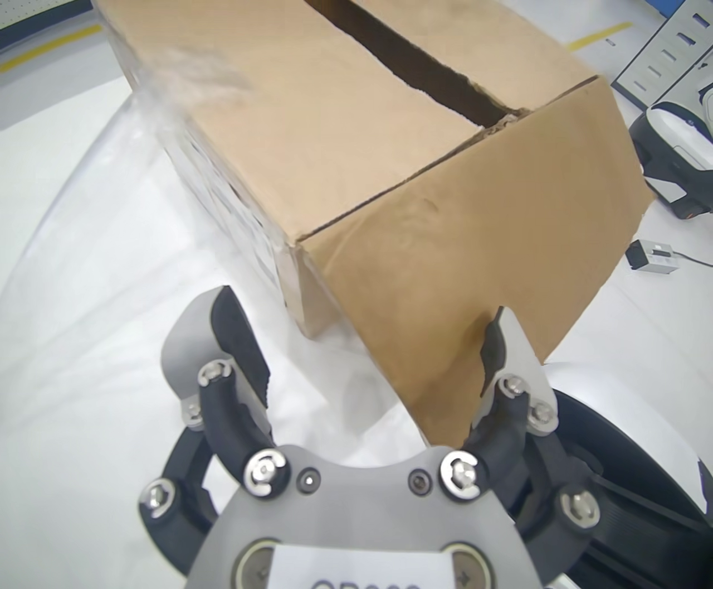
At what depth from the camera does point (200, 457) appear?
7.5cm

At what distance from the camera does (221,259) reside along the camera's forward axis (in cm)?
25.9

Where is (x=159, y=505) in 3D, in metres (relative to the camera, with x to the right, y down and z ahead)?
(-0.053, 0.055, 0.064)

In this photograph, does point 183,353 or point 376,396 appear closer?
point 183,353

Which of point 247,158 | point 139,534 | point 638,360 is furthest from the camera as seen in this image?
point 638,360

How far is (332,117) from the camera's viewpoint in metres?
0.124

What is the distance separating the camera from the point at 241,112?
11.7 centimetres

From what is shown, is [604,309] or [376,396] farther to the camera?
[604,309]

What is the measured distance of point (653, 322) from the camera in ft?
3.748

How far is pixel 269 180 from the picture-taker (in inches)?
4.23

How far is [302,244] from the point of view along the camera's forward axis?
9.9 centimetres

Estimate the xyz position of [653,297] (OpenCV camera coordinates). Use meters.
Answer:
(1.400, 0.017, 1.191)

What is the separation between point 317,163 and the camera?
0.372 ft

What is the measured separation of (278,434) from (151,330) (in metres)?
0.143

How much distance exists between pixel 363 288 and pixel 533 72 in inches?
8.70

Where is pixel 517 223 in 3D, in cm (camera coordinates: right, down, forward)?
(8.6, -4.0, 14.9)

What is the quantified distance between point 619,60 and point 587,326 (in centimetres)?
321.3

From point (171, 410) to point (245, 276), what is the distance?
0.418ft

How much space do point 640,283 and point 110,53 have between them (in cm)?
285.6

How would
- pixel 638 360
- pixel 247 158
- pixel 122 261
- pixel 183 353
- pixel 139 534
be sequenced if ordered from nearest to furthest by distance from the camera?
1. pixel 183 353
2. pixel 247 158
3. pixel 139 534
4. pixel 122 261
5. pixel 638 360

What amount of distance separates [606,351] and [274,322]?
1.375 m

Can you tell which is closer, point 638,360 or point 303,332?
point 303,332

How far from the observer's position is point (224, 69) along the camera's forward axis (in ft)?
0.410
